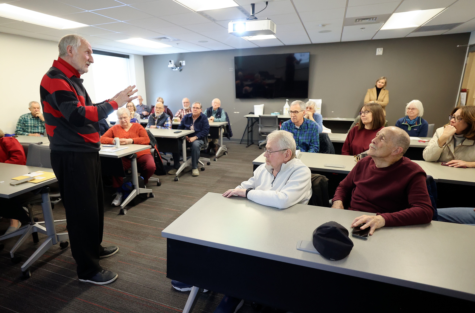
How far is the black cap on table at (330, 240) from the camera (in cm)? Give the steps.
Edge pixels: (312, 243), (353, 243)
True size ≈ 16.4 cm
Apparent size = 353 - 312 = 41 px
Focal length ≈ 260 px
Depth = focal length · true size / apparent size = 260 · 16.4 / 41 = 104.0 cm
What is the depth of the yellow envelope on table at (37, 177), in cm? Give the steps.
Edge pixels: (11, 179), (55, 176)
True size ≈ 36.2 cm
Apparent size = √((55 - 11)² + (179 - 176)²) = 44 px
Depth = focal length · true size / apparent size = 260 · 36.2 / 44 = 213.9 cm
